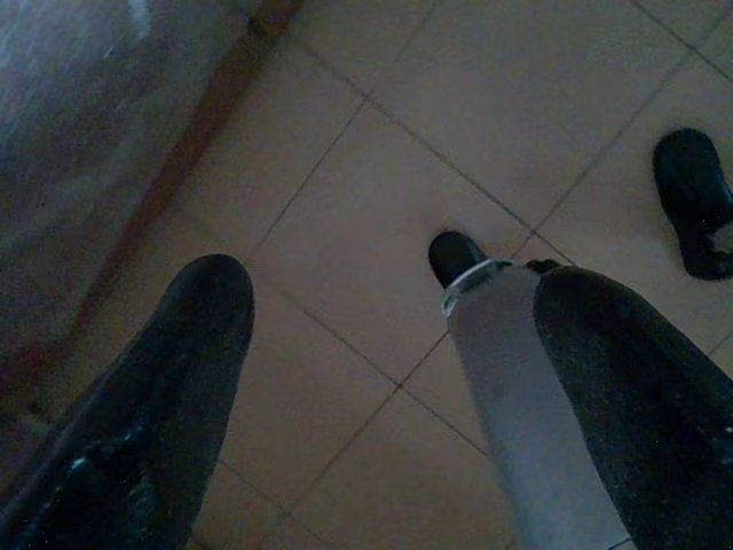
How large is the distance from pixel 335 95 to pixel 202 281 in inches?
22.55

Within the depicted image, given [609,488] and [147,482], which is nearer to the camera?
[147,482]

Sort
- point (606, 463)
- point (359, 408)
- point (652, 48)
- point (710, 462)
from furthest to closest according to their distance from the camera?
point (359, 408) > point (652, 48) > point (606, 463) > point (710, 462)

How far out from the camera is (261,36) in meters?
0.572

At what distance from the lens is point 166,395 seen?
0.207 feet

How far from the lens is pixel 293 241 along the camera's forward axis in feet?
2.164

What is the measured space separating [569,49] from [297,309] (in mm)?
493

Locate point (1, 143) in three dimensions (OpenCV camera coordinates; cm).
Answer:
(-23.2, -8.2, 29.3)

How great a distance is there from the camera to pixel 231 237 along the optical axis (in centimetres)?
66.5

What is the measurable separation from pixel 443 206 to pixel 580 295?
548 mm

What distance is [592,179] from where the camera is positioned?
0.597 m

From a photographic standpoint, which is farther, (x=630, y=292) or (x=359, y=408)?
(x=359, y=408)

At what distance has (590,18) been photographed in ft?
1.842

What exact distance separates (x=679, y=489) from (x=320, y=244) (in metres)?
0.609

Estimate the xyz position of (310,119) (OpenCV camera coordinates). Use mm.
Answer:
(-79, -205, 620)

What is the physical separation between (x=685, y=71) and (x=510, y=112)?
0.692 feet

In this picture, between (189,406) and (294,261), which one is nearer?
(189,406)

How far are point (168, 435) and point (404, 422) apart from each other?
0.671 meters

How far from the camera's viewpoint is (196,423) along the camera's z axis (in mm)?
71

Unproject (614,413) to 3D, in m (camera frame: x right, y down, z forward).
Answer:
(0.039, 0.023, 0.075)

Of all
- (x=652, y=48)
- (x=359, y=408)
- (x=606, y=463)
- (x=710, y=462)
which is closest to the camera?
(x=710, y=462)

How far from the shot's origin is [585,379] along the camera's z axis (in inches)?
3.29

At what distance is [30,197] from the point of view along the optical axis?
351 mm
